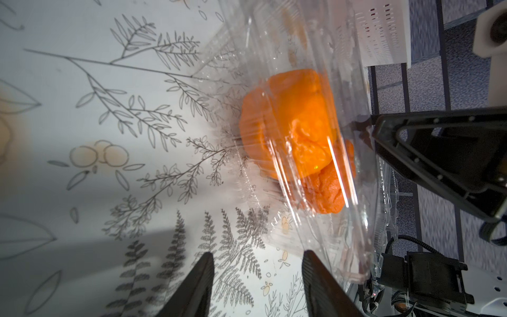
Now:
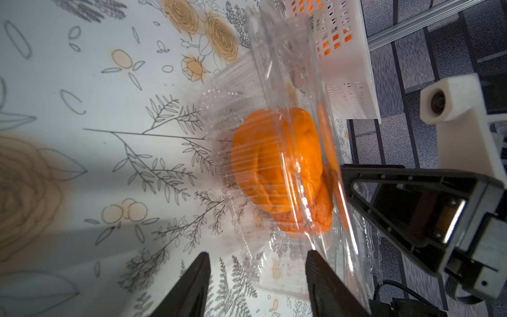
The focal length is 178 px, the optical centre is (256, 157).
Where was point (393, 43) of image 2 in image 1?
out of view
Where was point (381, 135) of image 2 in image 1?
[408, 85]
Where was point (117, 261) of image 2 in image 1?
[98, 208]
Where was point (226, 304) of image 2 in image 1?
[231, 253]
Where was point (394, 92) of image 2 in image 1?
[430, 30]
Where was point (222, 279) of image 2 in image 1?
[225, 230]
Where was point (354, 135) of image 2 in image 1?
[376, 88]
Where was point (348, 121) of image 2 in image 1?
[370, 70]
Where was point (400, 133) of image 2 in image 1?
[432, 81]
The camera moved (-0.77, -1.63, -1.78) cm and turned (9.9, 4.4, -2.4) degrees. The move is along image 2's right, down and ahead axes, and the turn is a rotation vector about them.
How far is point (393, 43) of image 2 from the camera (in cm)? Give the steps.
Same point in image 1: out of view, so can't triangulate
Depth by eye ≈ 66.6 cm
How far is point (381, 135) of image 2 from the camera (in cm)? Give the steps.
Same point in image 1: (408, 85)
Lens distortion: small
With the camera's turn undone = (408, 85) rotated by (-9.9, -4.4, 2.4) degrees = (381, 127)
Shift in y = 127 - 135 = -8 px, too small to triangulate
Depth by eye ≈ 66.2 cm
